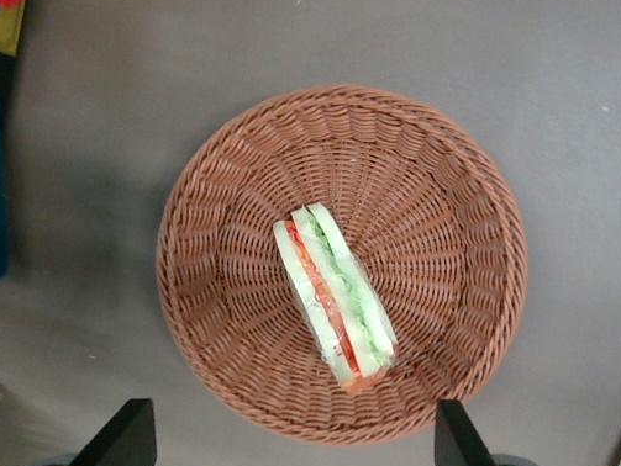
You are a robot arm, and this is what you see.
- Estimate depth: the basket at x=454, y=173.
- approx. 36.8 centimetres
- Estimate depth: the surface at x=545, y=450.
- approx. 43.7 centimetres
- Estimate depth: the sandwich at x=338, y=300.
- approx. 33.7 centimetres
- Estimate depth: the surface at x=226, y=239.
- approx. 42.5 centimetres
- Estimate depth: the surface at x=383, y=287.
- approx. 41.2 centimetres
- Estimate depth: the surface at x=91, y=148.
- approx. 43.8 centimetres
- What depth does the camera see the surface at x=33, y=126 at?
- approx. 44.1 centimetres
